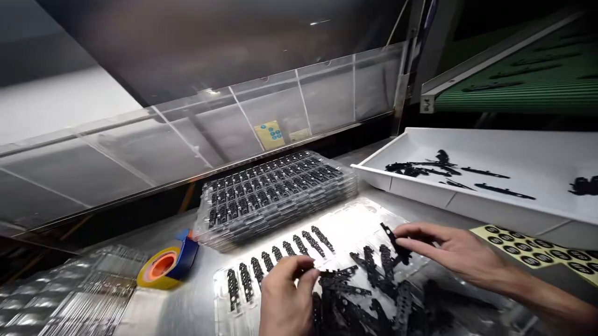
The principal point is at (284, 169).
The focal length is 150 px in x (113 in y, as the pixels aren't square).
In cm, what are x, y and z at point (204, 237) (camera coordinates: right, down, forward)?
(-20.2, 22.7, 37.1)

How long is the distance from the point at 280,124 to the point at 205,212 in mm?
465

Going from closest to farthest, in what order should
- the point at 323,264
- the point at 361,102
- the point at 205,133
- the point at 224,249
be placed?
the point at 323,264
the point at 224,249
the point at 205,133
the point at 361,102

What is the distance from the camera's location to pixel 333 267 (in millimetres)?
317

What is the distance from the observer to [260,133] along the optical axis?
549mm

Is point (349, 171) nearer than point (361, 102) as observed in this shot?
Yes

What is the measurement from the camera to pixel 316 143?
159.2 centimetres

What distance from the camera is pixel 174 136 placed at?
1.530 feet

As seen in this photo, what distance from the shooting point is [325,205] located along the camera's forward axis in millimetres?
476

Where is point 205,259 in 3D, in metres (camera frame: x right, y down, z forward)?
(-0.224, 0.343, 0.420)

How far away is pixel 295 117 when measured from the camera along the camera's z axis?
1.772ft

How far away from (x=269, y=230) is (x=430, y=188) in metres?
0.452

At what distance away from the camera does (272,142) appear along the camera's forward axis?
1.919 ft

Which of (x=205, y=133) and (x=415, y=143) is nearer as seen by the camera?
(x=205, y=133)

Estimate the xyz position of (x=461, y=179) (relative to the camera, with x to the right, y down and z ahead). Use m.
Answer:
(0.516, 0.038, 0.428)

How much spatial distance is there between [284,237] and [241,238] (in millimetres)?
124

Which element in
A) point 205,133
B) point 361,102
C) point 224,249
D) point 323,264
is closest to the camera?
point 323,264

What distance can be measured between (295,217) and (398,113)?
0.754 m

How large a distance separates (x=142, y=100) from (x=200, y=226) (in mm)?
485

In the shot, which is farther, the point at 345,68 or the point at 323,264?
the point at 345,68

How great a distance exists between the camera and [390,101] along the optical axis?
65.5 cm

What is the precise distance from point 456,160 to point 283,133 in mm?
612

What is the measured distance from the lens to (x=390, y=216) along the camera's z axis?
389 millimetres
